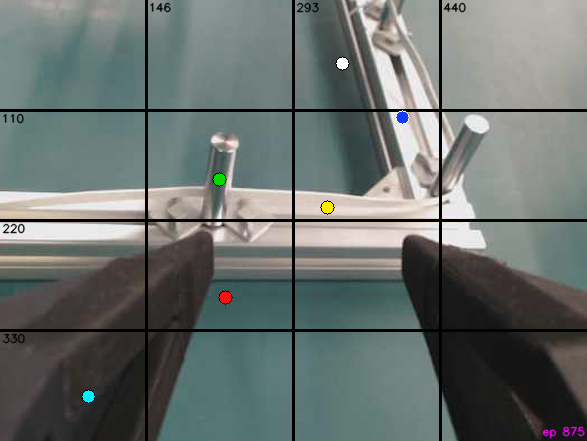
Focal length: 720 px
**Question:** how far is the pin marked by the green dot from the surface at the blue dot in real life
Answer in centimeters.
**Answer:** 14.9cm.

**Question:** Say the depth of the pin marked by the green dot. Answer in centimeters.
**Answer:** 32.0cm.

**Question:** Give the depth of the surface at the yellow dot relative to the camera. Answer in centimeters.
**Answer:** 36.4cm.

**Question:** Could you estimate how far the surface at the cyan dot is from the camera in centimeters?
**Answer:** 9.4cm.

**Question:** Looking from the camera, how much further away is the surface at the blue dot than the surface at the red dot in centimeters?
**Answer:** 7.3cm.

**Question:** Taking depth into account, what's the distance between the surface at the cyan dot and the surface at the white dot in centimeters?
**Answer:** 42.3cm.

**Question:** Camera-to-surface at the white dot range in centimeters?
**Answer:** 49.1cm.

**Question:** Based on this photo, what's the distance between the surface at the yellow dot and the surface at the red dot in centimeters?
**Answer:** 6.9cm.

